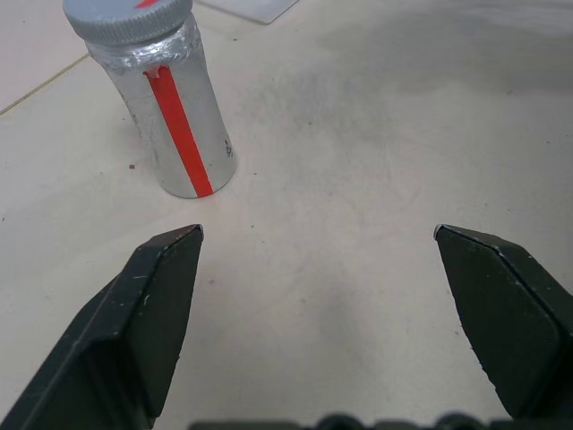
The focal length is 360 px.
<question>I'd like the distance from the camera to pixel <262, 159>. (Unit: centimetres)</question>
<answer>22.7</answer>
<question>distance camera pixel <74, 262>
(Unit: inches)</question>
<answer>7.6</answer>
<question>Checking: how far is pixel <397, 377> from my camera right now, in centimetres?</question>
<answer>15.2</answer>
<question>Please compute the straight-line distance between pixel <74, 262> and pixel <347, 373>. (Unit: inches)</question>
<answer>6.2</answer>
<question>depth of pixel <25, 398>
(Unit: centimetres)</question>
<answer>5.2</answer>
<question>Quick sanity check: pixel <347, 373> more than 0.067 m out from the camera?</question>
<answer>yes</answer>
